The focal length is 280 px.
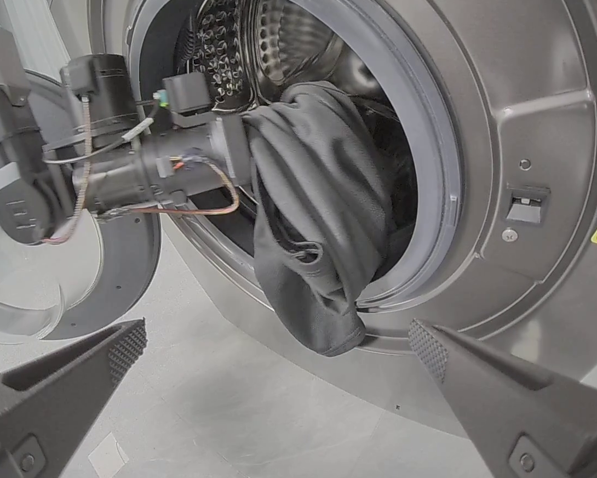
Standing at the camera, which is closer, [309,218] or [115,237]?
[309,218]

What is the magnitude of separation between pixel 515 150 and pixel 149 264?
17.01 inches

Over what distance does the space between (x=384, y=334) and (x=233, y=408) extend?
16.19 inches

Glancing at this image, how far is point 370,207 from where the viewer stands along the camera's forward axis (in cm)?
19.9

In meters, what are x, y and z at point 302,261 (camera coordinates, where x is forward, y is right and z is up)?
(0.176, 0.002, -0.014)

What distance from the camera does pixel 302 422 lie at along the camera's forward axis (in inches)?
19.29

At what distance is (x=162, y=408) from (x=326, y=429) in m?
0.348

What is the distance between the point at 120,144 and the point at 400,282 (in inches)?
8.82

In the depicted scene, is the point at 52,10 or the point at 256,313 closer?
the point at 52,10

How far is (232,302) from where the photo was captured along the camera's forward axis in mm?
521

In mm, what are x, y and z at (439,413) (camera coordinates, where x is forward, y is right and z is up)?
(354, 195, -247)

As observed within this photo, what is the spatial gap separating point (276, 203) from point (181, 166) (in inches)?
2.88

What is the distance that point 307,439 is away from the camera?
1.526ft

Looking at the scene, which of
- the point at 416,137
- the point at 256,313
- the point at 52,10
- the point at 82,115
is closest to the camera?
the point at 416,137

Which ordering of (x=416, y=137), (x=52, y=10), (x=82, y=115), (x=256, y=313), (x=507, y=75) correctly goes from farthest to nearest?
(x=256, y=313)
(x=52, y=10)
(x=82, y=115)
(x=416, y=137)
(x=507, y=75)

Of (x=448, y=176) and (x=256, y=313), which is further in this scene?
(x=256, y=313)

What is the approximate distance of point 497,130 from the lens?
104 millimetres

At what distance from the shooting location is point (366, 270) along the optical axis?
0.206 meters

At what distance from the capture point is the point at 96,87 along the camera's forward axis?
14.1cm

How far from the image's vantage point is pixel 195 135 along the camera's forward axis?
18.4 centimetres

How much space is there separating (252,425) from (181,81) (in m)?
0.575

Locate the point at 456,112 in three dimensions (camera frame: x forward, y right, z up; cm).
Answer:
(10.7, 7.0, 5.2)

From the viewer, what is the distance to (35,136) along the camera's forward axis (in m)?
0.152
